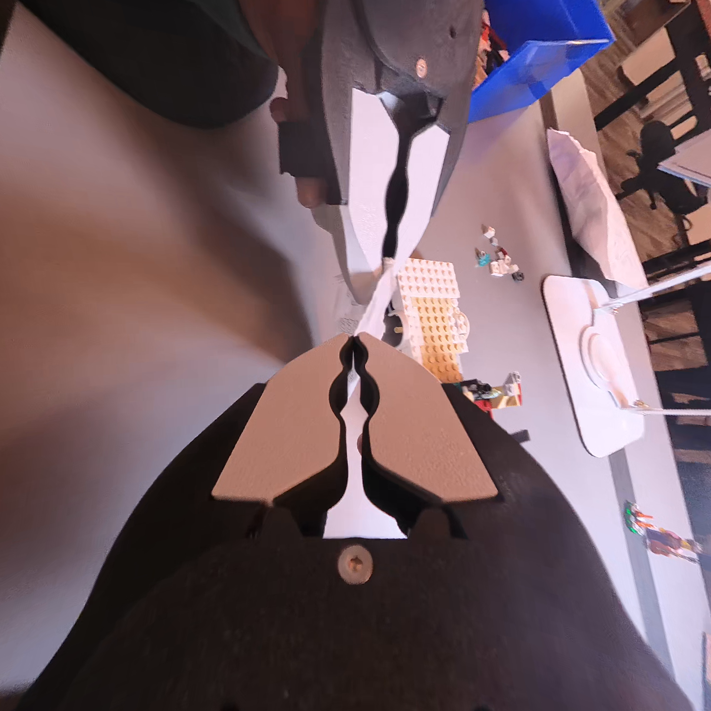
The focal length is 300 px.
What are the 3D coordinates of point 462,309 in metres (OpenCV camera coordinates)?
(0.106, -0.045, 0.294)

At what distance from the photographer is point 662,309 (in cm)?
164.0

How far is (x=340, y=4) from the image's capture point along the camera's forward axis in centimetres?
10.2

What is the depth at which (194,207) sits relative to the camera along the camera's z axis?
0.192 meters

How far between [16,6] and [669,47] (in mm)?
5665

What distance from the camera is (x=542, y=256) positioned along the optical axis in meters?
0.390

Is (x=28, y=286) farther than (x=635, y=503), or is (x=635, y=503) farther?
(x=635, y=503)

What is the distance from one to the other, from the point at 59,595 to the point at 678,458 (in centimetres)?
246.5

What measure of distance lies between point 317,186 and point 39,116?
0.160 metres

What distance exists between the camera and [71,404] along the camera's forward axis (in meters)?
0.145

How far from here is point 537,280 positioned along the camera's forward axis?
372mm

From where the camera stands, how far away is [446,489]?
65mm

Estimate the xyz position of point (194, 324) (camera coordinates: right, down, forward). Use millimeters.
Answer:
(-96, -18, 178)

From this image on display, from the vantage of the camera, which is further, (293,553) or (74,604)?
(74,604)

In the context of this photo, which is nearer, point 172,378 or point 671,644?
point 172,378

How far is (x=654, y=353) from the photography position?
241.1cm

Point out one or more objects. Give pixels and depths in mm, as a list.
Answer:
- blue bin (538, 50): 271 mm
- white flat stand (577, 346): 377 mm

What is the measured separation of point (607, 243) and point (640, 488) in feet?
1.051
